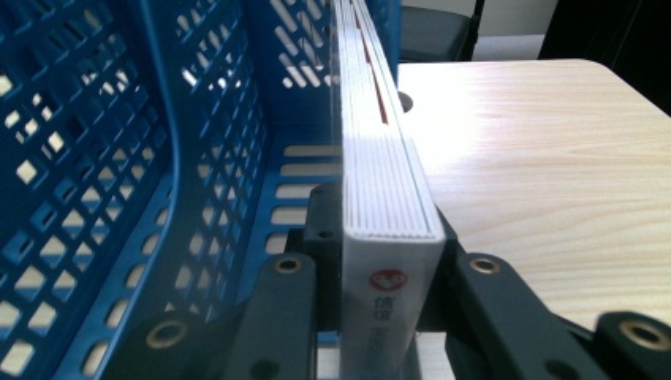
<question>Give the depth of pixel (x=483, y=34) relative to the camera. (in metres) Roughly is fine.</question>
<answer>around 1.65 m</answer>
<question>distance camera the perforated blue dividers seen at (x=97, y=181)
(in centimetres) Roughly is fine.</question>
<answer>around 20 cm</answer>
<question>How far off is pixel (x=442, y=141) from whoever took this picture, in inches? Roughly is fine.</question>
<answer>around 12 in</answer>
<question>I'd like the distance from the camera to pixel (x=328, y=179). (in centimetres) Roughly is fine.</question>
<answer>around 27 cm</answer>
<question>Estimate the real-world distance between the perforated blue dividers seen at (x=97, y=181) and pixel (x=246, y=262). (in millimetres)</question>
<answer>around 100 mm</answer>
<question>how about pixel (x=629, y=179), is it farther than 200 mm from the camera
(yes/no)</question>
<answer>yes</answer>
